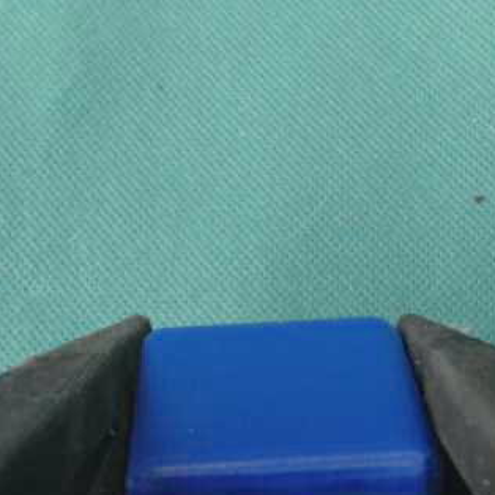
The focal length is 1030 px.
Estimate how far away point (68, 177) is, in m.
0.211
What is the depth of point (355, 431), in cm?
12.7
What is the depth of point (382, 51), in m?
0.215
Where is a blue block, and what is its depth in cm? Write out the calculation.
Position in the image: (281, 434)
Opposite edges: (128, 486), (437, 483)
Apparent span = √((437 − 128)² + (486 − 483)²) = 309 px
Actual span ≈ 3.7 cm
Depth = focal length × actual span / apparent span = 1030 × 3.7 / 309 = 12.3 cm
